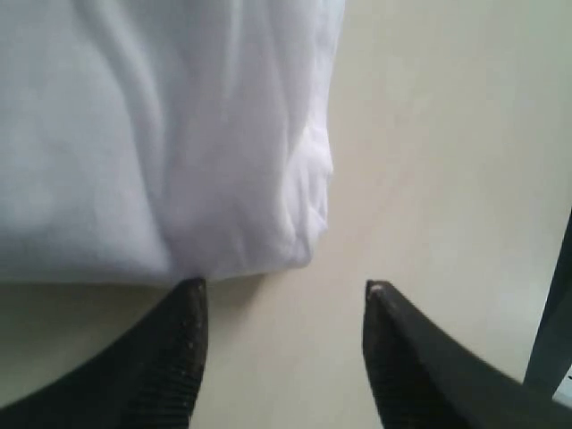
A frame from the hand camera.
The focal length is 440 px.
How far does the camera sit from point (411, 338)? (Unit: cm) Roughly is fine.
9 centimetres or so.
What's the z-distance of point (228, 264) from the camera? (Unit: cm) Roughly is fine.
Its depth is about 12 centimetres.
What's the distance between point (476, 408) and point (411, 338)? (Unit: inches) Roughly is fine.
Just about 1 inch.
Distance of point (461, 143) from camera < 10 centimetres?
no
